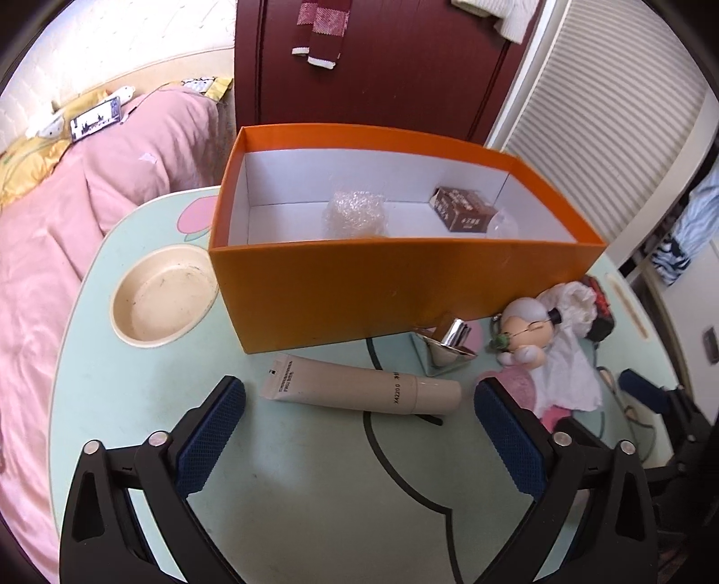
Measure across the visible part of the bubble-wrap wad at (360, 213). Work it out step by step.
Actual size ~ 3.9 cm
Opposite edges: (323, 215), (385, 212)
Size in pixels = sqrt((385 - 323)**2 + (215 - 212)**2) = 62 px
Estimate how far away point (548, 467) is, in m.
0.052
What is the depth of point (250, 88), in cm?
52.2
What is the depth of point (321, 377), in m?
0.110
